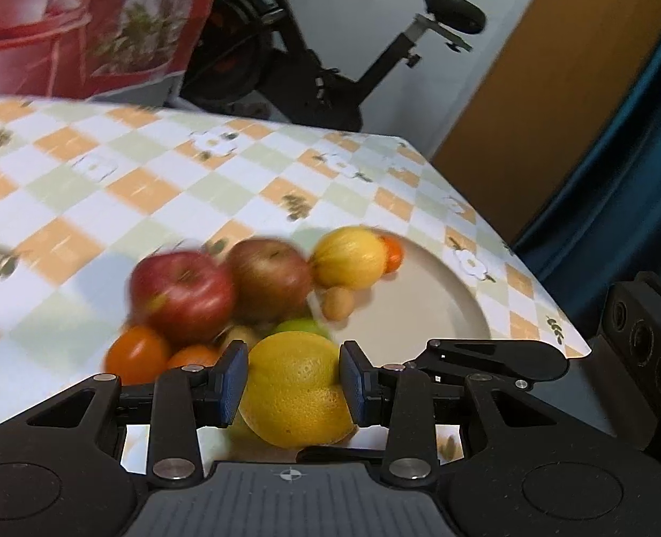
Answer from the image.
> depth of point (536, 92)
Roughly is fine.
It's about 794 millimetres away.
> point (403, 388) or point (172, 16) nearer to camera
Point (403, 388) sits closer.
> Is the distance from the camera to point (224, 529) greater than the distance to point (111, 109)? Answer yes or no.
No.
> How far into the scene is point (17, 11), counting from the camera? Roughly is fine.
It's about 491 millimetres away.
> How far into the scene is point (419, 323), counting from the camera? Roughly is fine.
It's roughly 365 millimetres from the lens.
